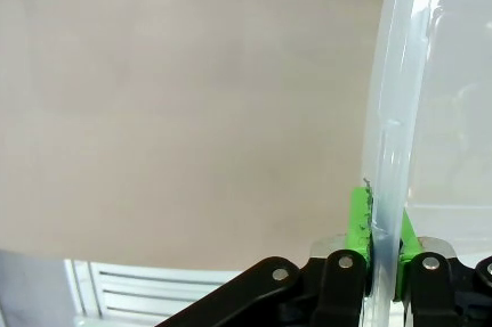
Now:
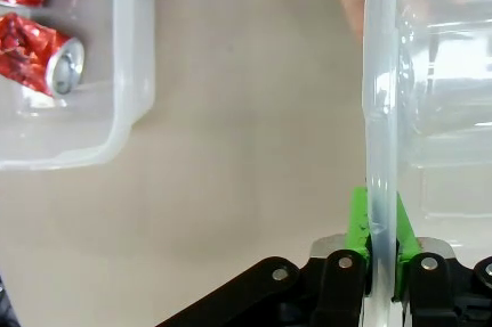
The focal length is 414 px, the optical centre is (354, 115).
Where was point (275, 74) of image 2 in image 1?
out of view
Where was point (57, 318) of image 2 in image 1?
[13, 204]
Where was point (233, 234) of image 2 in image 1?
[214, 81]
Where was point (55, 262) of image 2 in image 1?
[22, 131]
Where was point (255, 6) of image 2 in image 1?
out of view
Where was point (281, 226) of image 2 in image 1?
[263, 73]
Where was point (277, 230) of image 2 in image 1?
[259, 78]
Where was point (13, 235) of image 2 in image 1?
out of view
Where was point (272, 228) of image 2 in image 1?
[254, 75]
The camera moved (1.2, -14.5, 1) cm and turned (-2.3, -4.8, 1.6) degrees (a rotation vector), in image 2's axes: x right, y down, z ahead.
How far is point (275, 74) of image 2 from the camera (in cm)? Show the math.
Same point in image 1: out of view, so can't triangulate
Depth: about 32.5 cm
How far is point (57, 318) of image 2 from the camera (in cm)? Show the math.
Same point in image 1: (13, 204)
Lens distortion: too large to triangulate
Depth: about 34.9 cm
